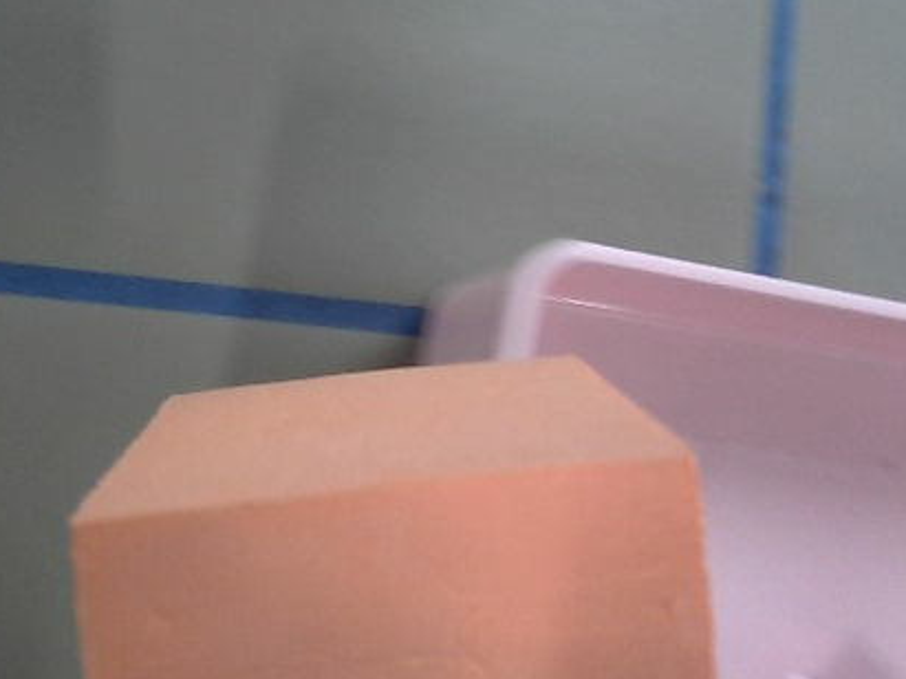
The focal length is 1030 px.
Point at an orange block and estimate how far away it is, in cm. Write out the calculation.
Position in the image: (459, 545)
Endpoints: (73, 545), (702, 545)
Size in pixels = 702 - 73 = 629 px
True size ≈ 7.0 cm
Depth = focal length * true size / size in pixels = 1030 * 7.0 / 629 = 11.5 cm
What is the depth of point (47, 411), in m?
0.313
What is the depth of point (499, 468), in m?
0.115
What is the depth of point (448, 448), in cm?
12.4
